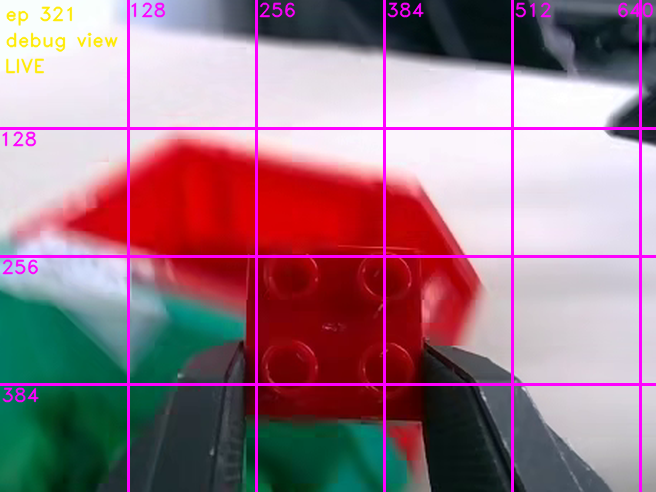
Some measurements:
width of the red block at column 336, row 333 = 29 mm
